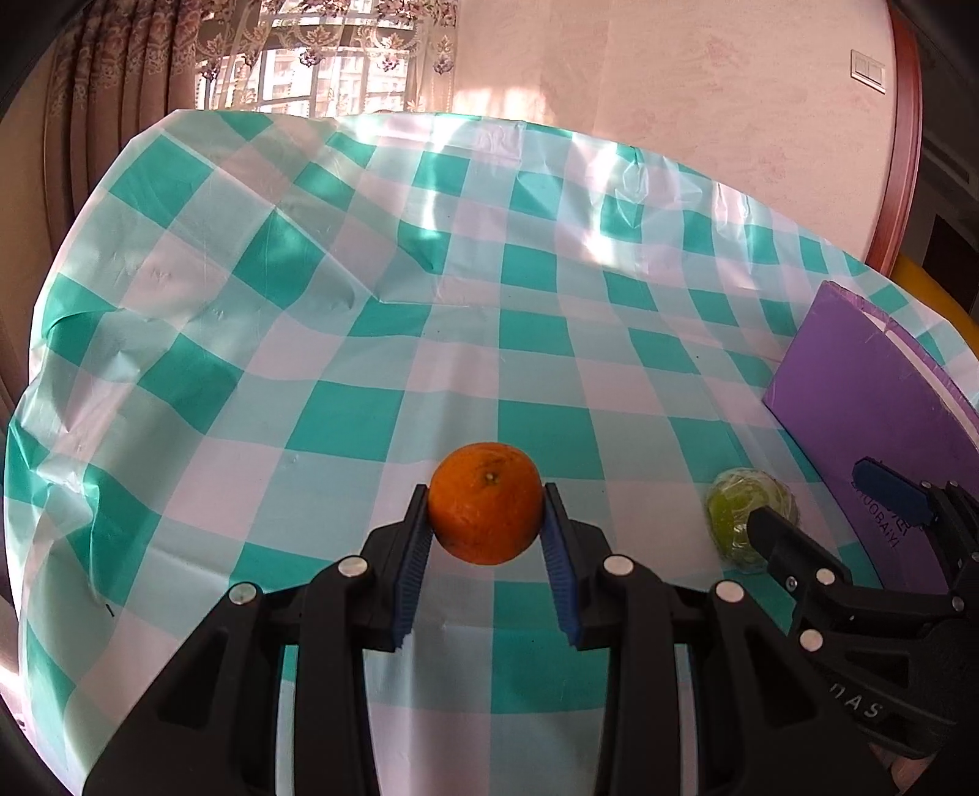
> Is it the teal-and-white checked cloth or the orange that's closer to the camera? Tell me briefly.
Going with the orange.
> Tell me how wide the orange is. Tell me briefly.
Maybe 3 centimeters.
